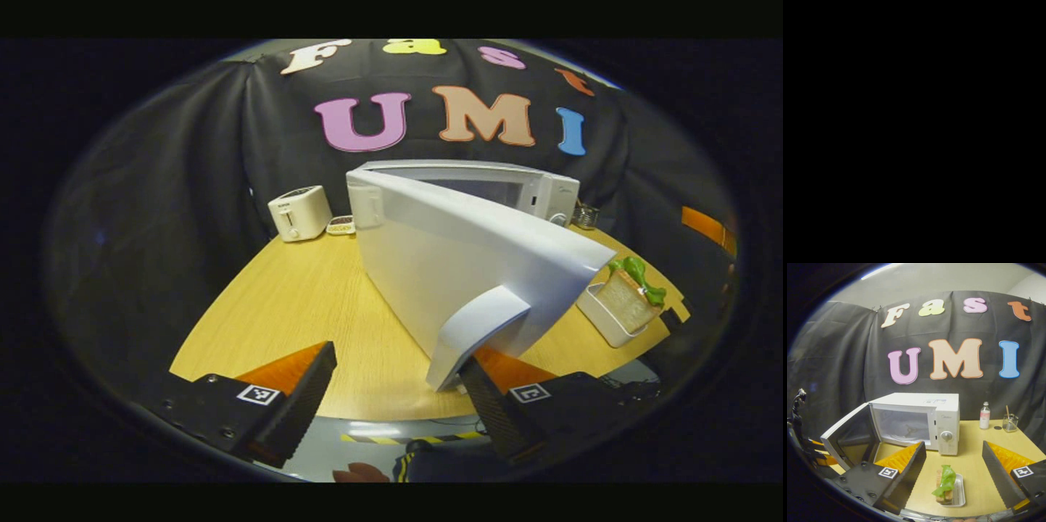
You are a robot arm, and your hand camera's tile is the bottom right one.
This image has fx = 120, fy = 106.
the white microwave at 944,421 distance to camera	13.5 inches
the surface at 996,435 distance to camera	17.3 inches
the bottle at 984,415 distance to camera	20.6 inches
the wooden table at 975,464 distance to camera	11.6 inches
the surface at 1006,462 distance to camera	2.4 inches
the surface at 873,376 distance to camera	36.9 inches
